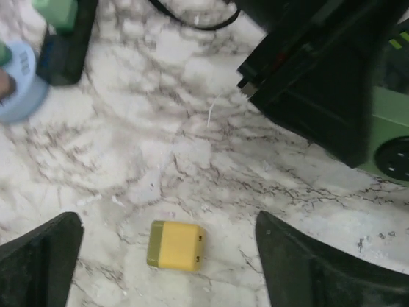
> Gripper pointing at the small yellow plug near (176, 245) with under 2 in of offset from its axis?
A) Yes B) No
B
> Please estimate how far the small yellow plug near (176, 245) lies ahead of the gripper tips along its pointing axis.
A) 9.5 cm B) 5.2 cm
B
